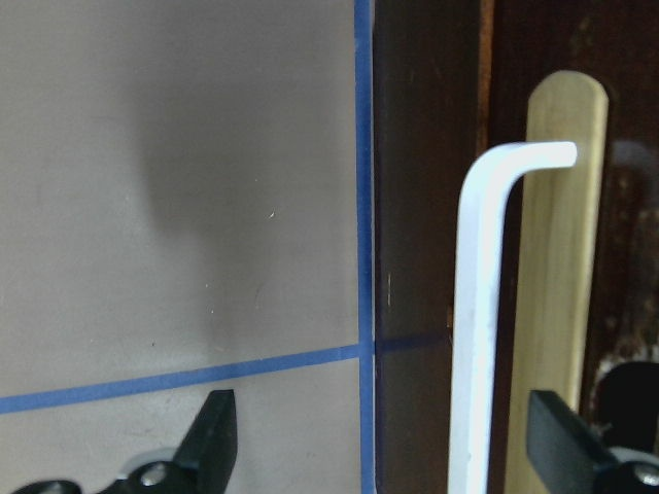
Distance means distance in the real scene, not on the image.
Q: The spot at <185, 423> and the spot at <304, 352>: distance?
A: 3.6 in.
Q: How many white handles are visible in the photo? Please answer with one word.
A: One
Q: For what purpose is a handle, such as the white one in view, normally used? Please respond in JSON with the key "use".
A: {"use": "gripping in order to pull something open or closed"}
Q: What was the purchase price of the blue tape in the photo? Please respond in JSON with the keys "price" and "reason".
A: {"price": null, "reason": "The price cannot be determined from the photo."}
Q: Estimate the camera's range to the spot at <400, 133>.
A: 10.6 in.
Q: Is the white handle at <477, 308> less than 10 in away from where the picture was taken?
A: Yes.
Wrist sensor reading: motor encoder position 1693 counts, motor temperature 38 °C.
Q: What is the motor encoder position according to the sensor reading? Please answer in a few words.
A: 1693 counts
